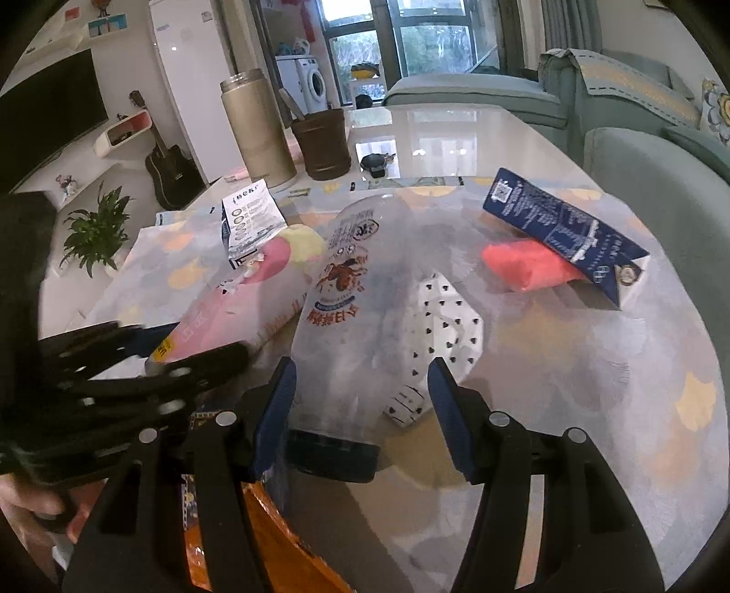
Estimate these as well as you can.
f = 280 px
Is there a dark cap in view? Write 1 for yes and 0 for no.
1

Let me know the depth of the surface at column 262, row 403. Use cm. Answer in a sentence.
From where the picture was taken, the surface at column 262, row 403 is about 8.4 cm away.

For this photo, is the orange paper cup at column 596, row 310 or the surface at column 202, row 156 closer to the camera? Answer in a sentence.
I can't spot any orange paper cup.

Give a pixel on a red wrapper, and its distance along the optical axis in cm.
column 525, row 266, 15.1 cm

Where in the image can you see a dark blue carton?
column 566, row 232

